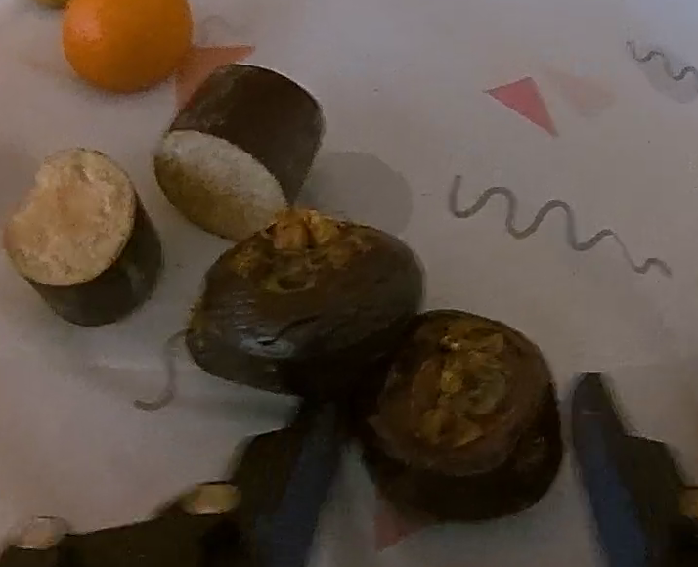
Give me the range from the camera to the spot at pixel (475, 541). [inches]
4.5 in

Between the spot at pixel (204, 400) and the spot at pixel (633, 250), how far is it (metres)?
0.121 m

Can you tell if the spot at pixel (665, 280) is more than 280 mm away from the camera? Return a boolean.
false

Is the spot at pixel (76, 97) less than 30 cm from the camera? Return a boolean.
true

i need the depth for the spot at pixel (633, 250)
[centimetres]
15.7 cm

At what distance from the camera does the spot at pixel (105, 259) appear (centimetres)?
11.5 cm

